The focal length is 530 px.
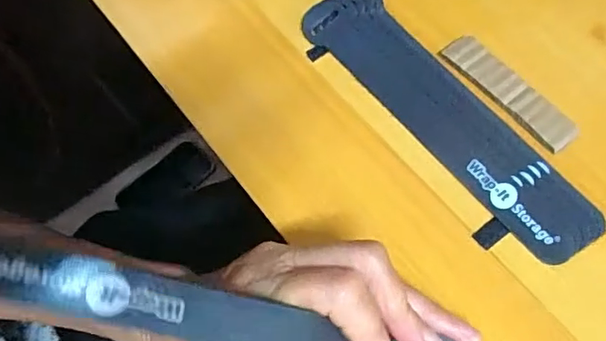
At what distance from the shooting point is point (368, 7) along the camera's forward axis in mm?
327

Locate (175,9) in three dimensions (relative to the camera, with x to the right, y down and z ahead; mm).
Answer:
(-80, -102, 360)

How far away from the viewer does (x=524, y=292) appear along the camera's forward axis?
0.242m

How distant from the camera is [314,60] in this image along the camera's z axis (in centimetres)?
32.1

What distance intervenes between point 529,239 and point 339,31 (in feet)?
0.541

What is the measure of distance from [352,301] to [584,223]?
5.06 inches

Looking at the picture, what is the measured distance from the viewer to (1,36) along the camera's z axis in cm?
60.0

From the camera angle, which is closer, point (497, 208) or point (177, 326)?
point (177, 326)

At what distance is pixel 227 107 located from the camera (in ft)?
1.034

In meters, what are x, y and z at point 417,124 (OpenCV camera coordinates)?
(0.063, -0.025, 0.291)

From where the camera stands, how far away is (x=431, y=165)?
0.277 meters

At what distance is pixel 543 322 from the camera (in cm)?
23.5

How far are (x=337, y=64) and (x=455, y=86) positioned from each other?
0.070 metres

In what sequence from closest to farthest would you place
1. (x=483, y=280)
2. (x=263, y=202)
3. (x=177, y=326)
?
(x=177, y=326) → (x=483, y=280) → (x=263, y=202)

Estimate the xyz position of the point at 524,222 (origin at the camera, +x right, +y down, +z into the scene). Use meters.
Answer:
(0.110, 0.026, 0.253)

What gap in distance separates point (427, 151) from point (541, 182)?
0.199 ft

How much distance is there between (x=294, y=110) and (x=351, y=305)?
0.141m

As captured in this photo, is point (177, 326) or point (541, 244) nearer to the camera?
point (177, 326)

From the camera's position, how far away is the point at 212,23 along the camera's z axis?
0.351 metres

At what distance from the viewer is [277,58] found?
32.8cm

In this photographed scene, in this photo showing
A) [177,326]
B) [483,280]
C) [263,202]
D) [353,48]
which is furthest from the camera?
[353,48]

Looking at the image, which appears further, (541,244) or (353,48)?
(353,48)

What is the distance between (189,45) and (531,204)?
0.223 meters
